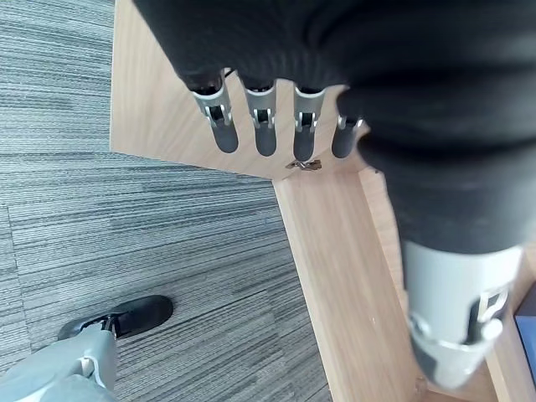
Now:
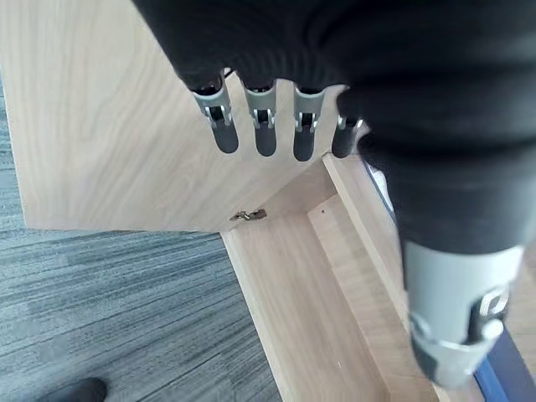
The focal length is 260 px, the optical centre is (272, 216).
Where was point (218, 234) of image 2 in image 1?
[270, 182]
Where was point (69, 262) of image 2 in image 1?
[144, 189]
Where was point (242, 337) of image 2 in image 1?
[285, 279]
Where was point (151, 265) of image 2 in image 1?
[211, 202]
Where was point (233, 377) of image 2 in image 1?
[275, 312]
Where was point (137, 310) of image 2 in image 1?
[198, 240]
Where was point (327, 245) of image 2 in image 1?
[375, 208]
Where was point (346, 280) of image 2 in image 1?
[390, 244]
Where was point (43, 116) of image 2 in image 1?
hidden
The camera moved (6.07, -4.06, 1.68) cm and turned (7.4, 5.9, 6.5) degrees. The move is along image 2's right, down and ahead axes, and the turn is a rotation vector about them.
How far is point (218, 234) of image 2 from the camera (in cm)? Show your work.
Match in image 1: (270, 182)
Lens distortion: small
Corrected for the turn = (270, 182) rotated by (-7.4, -5.9, -6.5) degrees = (241, 218)
Shift in x = 241 − 218 = 23 px
Pixels from centre = 241 − 272 = -31 px
Depth = (focal length × move right − pixels from centre × move ahead) / shift = (260 × 6.07 − (-31) × 1.68) / 23 = (1578.2 − (-52.08)) / 23 = 1630.28 / 23 = 70.9 cm
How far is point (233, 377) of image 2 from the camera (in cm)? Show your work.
Match in image 1: (275, 312)
Lens distortion: small
Corrected for the turn = (275, 312) rotated by (-7.4, -5.9, -6.5) degrees = (261, 353)
Shift in x = 261 − 233 = 28 px
Pixels from centre = 261 − 272 = -11 px
Depth = (focal length × move right − pixels from centre × move ahead) / shift = (260 × 6.07 − (-11) × 1.68) / 28 = (1578.2 − (-18.48)) / 28 = 1596.68 / 28 = 57.0 cm
